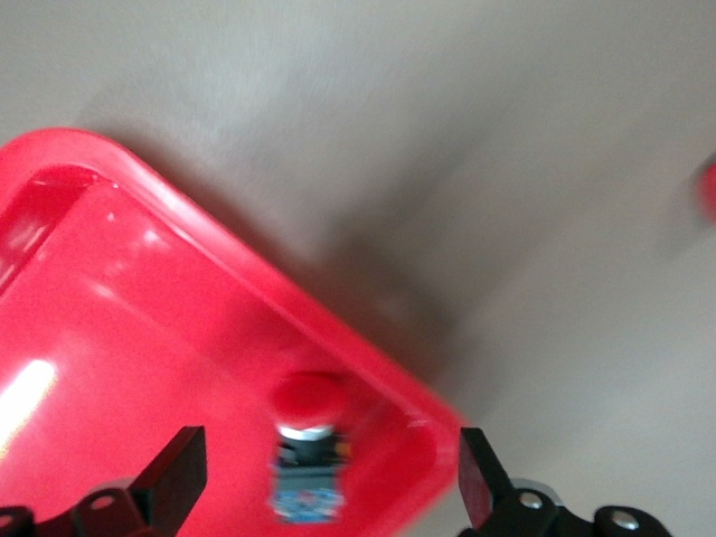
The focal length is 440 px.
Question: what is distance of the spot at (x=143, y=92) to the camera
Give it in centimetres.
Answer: Looks like 18.7 centimetres.

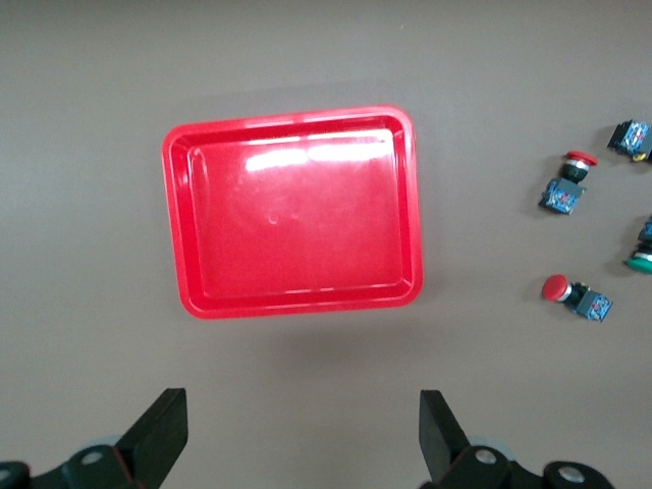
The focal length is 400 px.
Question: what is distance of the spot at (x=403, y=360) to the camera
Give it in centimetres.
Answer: Looks like 57.0 centimetres.

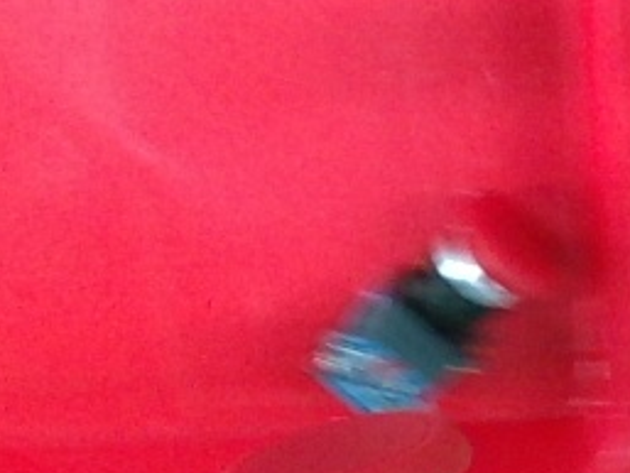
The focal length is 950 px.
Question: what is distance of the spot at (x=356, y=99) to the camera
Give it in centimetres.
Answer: Looks like 30.4 centimetres.

